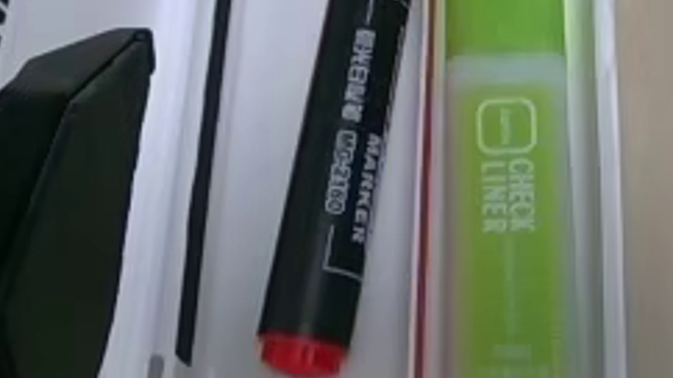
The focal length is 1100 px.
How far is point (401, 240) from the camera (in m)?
0.225
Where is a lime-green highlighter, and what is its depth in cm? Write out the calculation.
Pixel: (507, 137)
Edge pixels: (449, 184), (568, 184)
Apparent span = 568 - 449 = 119 px
True span ≈ 2.4 cm
Depth = focal length · true span / apparent span = 1100 · 2.4 / 119 = 22.2 cm
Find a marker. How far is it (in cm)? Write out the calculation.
Pixel: (340, 157)
Edge pixels: (309, 92), (388, 108)
Apparent span = √((388 - 309)² + (108 - 92)²) = 81 px
True span ≈ 1.7 cm
Depth = focal length · true span / apparent span = 1100 · 1.7 / 81 = 23.1 cm
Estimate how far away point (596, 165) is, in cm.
22.6
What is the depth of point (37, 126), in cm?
9.7
